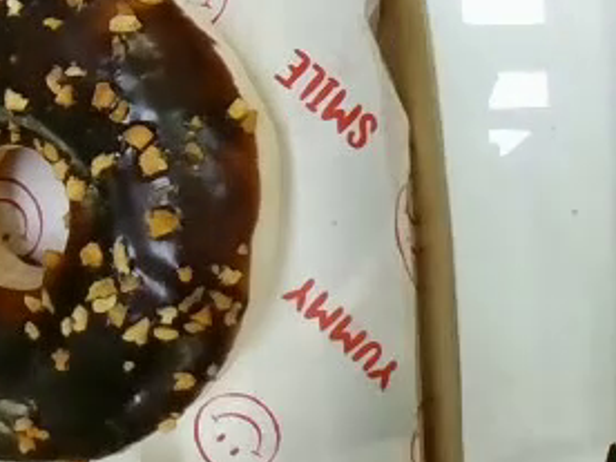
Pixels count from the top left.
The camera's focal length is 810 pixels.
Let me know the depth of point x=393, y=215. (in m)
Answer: 0.144
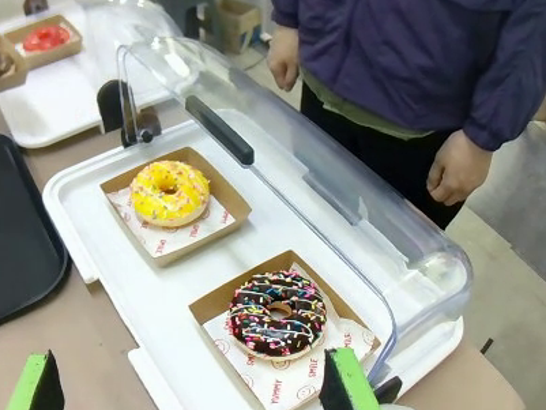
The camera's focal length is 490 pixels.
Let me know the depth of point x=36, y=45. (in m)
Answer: 0.815
